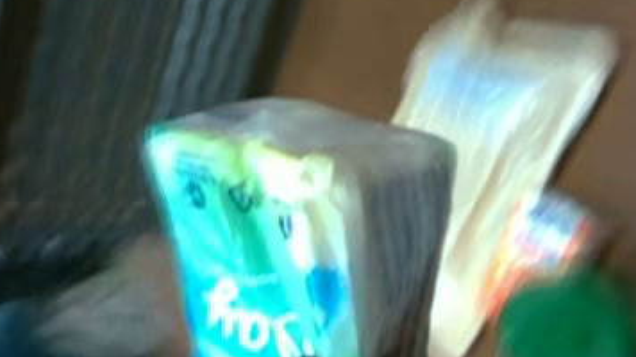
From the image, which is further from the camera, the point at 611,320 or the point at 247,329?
the point at 611,320

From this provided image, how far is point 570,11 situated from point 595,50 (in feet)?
0.123

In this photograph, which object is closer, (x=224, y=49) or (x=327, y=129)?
(x=327, y=129)

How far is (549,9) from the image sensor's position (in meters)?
0.371

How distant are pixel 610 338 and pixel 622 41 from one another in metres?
0.184

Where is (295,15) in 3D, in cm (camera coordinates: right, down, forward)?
(-2.2, -17.2, 61.4)

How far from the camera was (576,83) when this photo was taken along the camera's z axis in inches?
13.18

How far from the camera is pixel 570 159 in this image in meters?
0.349

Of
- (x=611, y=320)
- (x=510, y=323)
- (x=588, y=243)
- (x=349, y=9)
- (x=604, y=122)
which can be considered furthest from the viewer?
(x=349, y=9)

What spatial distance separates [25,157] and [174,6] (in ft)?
0.599

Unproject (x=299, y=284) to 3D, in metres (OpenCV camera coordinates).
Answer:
(-0.003, 0.016, 0.088)

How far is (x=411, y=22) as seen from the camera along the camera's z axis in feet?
1.565

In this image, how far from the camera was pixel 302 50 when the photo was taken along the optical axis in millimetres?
603

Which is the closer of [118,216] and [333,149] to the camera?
[333,149]

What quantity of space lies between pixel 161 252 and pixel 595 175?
625mm

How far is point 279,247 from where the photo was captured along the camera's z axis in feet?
0.292

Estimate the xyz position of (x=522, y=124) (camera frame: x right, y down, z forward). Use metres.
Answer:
(0.127, -0.034, 0.350)

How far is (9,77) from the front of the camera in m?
0.477

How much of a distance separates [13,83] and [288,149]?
464 millimetres

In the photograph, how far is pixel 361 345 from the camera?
83 mm

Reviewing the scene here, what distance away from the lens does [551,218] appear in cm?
32.1

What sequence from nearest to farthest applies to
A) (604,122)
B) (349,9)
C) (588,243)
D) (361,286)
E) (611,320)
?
1. (361,286)
2. (611,320)
3. (588,243)
4. (604,122)
5. (349,9)

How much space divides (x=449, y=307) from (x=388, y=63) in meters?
0.215
